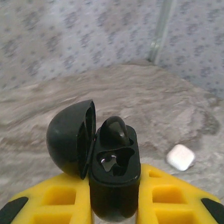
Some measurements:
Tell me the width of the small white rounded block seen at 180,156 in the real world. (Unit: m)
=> about 0.046 m
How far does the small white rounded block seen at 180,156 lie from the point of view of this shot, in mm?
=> about 388 mm
